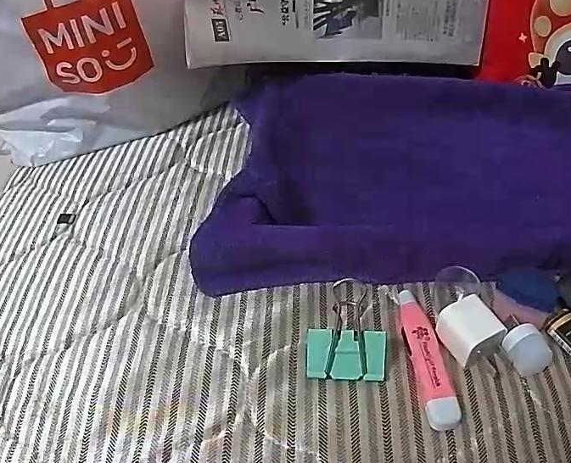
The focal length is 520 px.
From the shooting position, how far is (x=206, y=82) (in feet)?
1.507

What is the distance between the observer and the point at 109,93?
40.6 centimetres

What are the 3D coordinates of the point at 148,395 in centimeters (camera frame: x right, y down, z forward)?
(-7.6, 8.6, 26.6)

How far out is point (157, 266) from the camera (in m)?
0.341

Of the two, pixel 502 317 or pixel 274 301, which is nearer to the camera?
pixel 502 317

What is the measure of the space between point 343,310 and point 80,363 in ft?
0.525

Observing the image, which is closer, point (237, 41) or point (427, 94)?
point (237, 41)

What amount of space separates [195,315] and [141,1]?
0.778 feet

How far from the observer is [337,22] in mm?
431

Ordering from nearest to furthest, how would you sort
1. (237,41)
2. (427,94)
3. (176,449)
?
(176,449)
(237,41)
(427,94)

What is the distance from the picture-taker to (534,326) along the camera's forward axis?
0.841ft

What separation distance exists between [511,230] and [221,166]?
23.2cm

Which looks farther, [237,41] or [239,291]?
[237,41]

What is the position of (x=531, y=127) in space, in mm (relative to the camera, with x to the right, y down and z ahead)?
(222, -103, 437)

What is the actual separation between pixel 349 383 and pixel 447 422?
5.6 centimetres

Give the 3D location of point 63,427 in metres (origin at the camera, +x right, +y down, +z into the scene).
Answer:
(-0.125, 0.101, 0.253)

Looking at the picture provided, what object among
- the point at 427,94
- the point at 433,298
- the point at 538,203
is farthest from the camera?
the point at 427,94

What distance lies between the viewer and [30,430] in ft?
0.832

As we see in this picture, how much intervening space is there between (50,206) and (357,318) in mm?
271

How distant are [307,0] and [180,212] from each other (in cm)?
21.1

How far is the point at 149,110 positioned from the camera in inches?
17.36

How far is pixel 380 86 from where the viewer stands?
44.3 centimetres

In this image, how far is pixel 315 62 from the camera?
0.450 m
